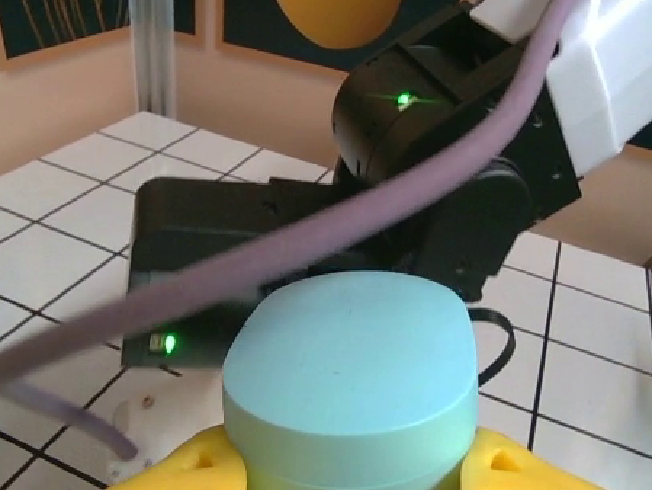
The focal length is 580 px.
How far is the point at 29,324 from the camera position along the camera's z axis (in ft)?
1.509

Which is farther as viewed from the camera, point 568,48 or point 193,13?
point 193,13

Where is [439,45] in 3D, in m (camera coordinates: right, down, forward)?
(0.041, -0.072, 0.209)

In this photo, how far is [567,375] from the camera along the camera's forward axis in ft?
1.602

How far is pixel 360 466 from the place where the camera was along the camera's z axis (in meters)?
0.074

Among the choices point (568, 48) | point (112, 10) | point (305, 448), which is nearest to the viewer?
point (305, 448)

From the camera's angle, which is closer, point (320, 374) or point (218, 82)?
point (320, 374)

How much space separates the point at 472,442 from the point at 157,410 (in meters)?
0.213

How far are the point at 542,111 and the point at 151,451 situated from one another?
0.208 meters

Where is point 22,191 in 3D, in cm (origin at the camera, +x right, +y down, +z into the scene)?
(-32.5, -5.7, 62.0)

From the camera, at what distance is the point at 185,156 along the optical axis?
0.733 m

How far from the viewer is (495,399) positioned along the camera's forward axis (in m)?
0.455

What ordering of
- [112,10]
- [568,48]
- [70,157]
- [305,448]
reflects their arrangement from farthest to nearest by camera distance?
[112,10]
[70,157]
[568,48]
[305,448]

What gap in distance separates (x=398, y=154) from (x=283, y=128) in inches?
26.34

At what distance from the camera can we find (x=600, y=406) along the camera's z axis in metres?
0.463

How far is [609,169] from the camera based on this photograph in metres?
0.685

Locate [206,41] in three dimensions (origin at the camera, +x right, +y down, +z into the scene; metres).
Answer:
(-0.165, -0.283, 0.808)

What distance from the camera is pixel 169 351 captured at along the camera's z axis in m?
0.197

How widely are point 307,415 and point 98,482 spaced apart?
33.9 cm

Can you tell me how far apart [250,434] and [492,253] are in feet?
0.414

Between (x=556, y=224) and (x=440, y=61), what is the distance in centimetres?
60.4

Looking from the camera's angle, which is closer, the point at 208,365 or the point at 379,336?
the point at 379,336

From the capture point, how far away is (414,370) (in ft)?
0.270
